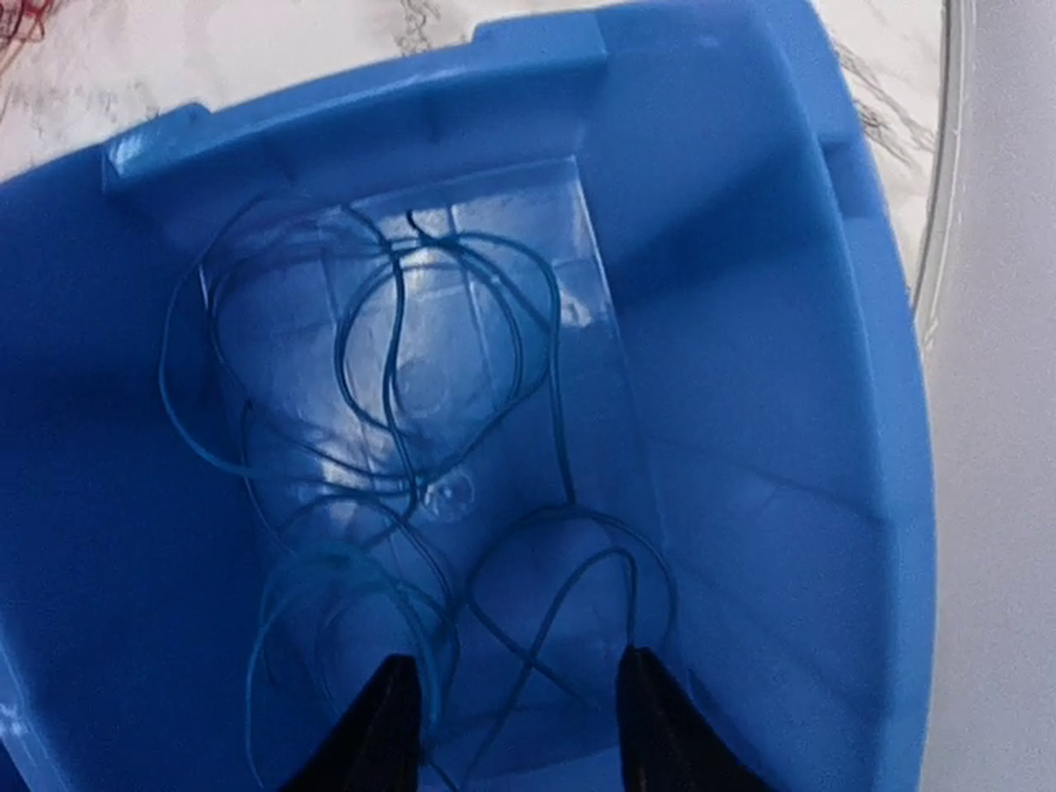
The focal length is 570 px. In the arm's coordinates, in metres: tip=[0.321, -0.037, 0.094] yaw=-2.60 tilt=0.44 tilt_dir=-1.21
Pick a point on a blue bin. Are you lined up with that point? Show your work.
Blue bin: at (672, 152)
Where the gripper would land: (496, 555)
Gap right in the image ≈ 0.032 m
Gap up in the image ≈ 0.098 m
Image right, in the arm's axes = (cos(yaw), sin(yaw)) = (cos(-2.60), sin(-2.60)) = (-0.857, -0.516)
Image up, in the arm's axes = (-sin(yaw), cos(yaw)) = (0.516, -0.857)
Move = gap right × image right + gap up × image up = 0.032 × (-0.857, -0.516) + 0.098 × (0.516, -0.857) = (0.023, -0.100) m
Target = tip + move = (0.321, -0.037) + (0.023, -0.100) = (0.344, -0.137) m
Length of the move = √(0.023² + (-0.100)²) = 0.103 m
Lined up (within 0.02 m)? 0.103 ≥ 0.02, so no
